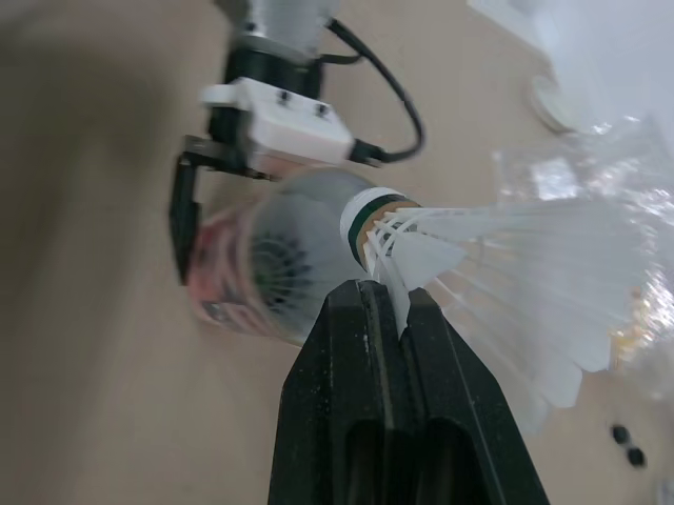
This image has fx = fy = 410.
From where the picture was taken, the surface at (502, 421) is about 59 millimetres away.
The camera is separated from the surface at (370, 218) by 106 millimetres.
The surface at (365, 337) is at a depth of 67 millimetres.
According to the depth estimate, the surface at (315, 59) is 239 millimetres from the camera.
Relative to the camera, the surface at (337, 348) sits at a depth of 65 millimetres.
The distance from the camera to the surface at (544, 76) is 739 millimetres.
